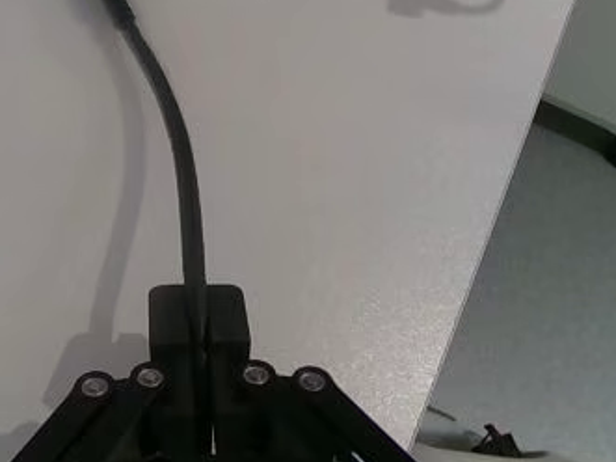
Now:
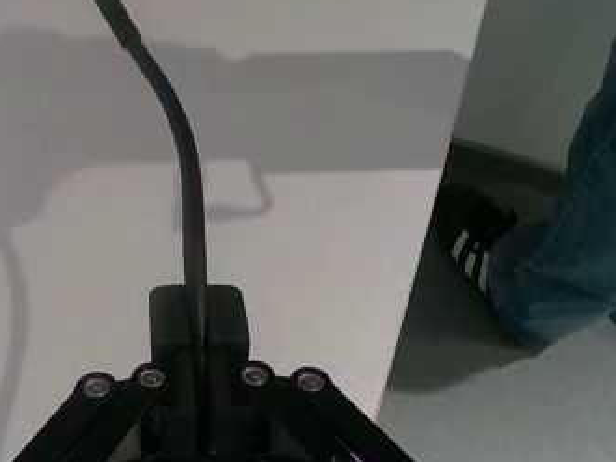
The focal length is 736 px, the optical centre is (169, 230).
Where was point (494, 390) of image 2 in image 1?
[472, 326]
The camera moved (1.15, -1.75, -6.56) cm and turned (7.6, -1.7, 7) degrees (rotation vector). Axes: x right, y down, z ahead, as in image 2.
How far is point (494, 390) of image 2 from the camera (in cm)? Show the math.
Same point in image 1: (472, 326)
Lens distortion: small
With the camera's turn undone = (472, 326) rotated by (-7.6, 1.7, -7) degrees = (521, 388)
Parallax in x = 521 - 494 = 27 px
Pixels from centre = 521 - 169 = 352 px
Depth = (focal length * move right - pixels from centre * move ahead) / parallax = (736 * 1.15 - 352 * (-6.56)) / 27 = (846.4 - (-2309.12)) / 27 = 3155.52 / 27 = 116.9 cm
